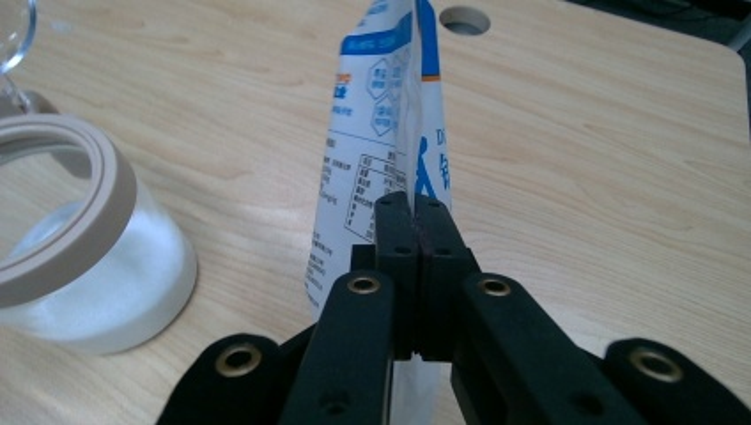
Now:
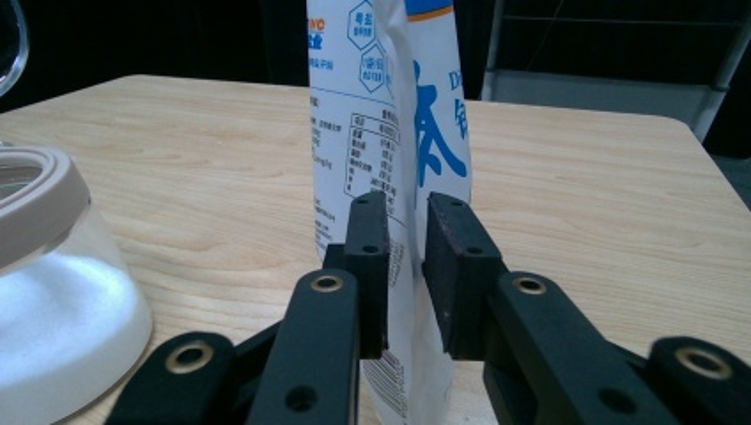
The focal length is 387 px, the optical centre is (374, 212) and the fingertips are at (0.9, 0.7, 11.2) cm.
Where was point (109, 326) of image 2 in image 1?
[167, 278]
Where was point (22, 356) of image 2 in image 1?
[106, 311]
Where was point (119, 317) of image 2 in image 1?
[173, 269]
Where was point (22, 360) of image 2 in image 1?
[106, 314]
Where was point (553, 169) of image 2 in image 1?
[583, 112]
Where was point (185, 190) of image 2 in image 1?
[201, 94]
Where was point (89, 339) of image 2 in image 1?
[153, 292]
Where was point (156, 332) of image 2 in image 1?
[200, 268]
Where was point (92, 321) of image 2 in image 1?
[153, 275]
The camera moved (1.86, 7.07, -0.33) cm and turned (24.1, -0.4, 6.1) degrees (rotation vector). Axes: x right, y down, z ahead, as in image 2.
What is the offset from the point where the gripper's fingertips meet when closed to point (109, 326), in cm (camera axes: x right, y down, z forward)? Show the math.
In image 1: (167, 278)
Lens distortion: small
With the camera's turn undone = (167, 278) rotated by (-24.1, 0.4, -6.1) degrees = (149, 498)
Parallax in y = 498 - 326 = 172 px
Pixels from centre = 498 - 212 = 286 px
Depth = (focal length × move down - pixels from centre × move ahead) / parallax = (387 × 7.07 - 286 × (-0.33)) / 172 = (2736.09 - (-94.38)) / 172 = 2830.47 / 172 = 16.5 cm
Right of the camera = (x - centre x) × depth / focal length = (109 - 374) × 16.5 / 387 = -11.3 cm
Down from the camera = (y - centre y) × depth / focal length = (326 - 212) × 16.5 / 387 = 4.9 cm
From the fingertips = (right, down, depth) - fingertips = (-11.3, 4.9, 16.5) - (0.9, 0.7, 11.2) = (-12.2, 4.2, 5.3) cm
Between the fingers? no
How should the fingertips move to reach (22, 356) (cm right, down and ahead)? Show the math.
In image 1: (106, 311)
Lens distortion: small
With the camera's turn undone = (106, 311) rotated by (-24.1, 0.4, -6.1) degrees = (67, 557)
Parallax in y = 557 - 356 = 201 px
Pixels from centre = 557 - 212 = 345 px
Depth = (focal length × move down - pixels from centre × move ahead) / parallax = (387 × 7.07 - 345 × (-0.33)) / 201 = (2736.09 - (-113.85)) / 201 = 2849.94 / 201 = 14.2 cm
Right of the camera ≈ -13.1 cm
Down from the camera ≈ 5.4 cm
From the fingertips = (right, down, depth) - fingertips = (-13.1, 5.4, 14.2) - (0.9, 0.7, 11.2) = (-14.0, 4.7, 3.0) cm
Between the fingers? no
